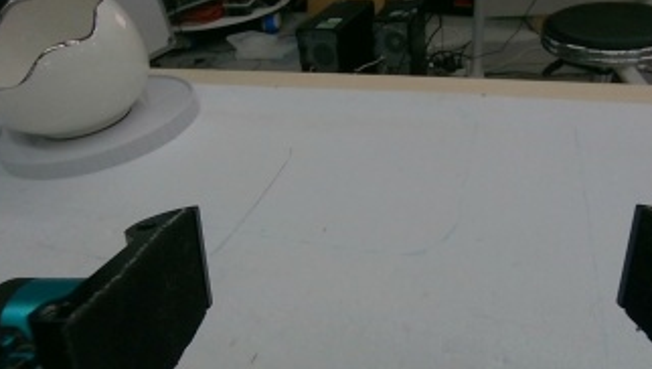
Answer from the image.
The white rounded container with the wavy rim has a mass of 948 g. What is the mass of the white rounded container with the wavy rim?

948 g

Of the surface at column 201, row 15 and the bowl at column 45, row 59, is the latter farther from the camera? Yes or no?

No.

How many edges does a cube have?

12 edges

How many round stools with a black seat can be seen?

One

What's the straight distance from the surface at column 444, row 43 over to the bowl at column 45, row 59 in m? Tell me briefly.

Roughly 2.169 meters.

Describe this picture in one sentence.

Two dark gripper fingers reach over a scuffed white tabletop, with a white rounded container with a wavy rim on a round base at the upper left and cluttered equipment in the background.

